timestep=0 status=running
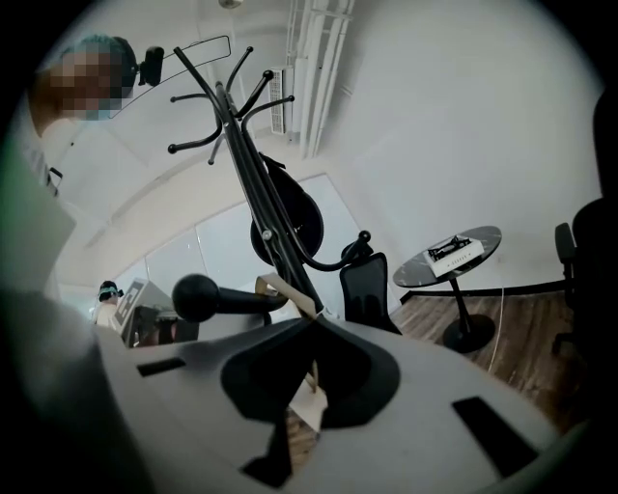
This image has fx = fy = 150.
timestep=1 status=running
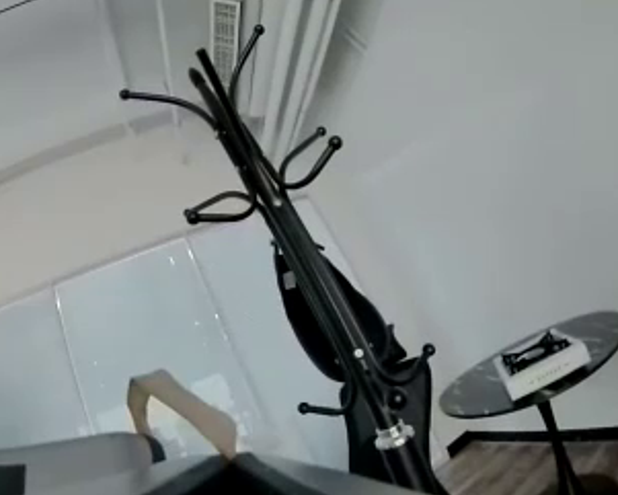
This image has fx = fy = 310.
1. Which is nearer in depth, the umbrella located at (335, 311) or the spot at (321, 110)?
the umbrella located at (335, 311)
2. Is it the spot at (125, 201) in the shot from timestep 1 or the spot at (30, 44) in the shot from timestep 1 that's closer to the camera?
the spot at (30, 44) in the shot from timestep 1
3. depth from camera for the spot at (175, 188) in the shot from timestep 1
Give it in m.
around 2.36 m
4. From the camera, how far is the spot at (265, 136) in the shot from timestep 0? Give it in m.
around 2.17 m
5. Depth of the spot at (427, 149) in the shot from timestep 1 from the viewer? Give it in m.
around 1.91 m
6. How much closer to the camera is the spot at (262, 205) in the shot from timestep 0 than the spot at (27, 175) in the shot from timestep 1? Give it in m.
1.85 m
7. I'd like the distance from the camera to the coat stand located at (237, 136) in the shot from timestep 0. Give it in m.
around 0.21 m
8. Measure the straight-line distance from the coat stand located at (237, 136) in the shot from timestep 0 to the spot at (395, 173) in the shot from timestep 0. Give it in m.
around 1.69 m
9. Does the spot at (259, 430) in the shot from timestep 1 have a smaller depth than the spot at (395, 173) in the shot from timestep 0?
no
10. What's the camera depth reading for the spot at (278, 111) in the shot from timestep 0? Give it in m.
around 1.40 m
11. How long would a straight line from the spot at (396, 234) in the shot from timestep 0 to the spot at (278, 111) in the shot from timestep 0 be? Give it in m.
around 2.14 m
